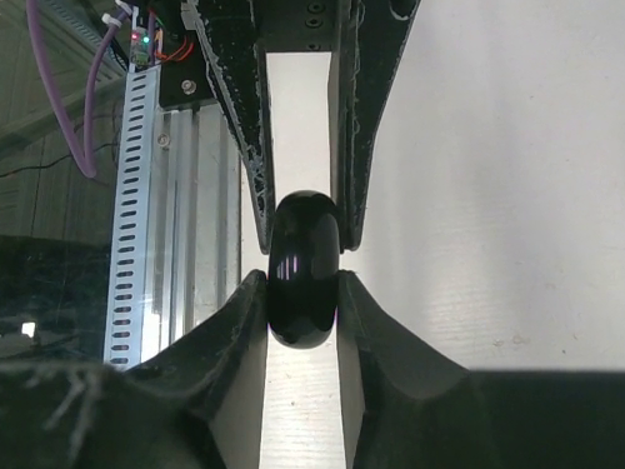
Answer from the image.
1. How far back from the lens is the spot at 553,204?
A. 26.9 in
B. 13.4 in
B
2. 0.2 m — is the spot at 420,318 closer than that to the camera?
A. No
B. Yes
A
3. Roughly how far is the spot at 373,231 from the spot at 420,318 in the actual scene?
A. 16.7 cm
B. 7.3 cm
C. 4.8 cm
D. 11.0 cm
B
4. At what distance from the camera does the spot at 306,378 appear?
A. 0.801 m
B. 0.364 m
B
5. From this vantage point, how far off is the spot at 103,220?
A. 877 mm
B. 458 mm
B
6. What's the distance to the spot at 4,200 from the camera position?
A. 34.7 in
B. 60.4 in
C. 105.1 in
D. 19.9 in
D
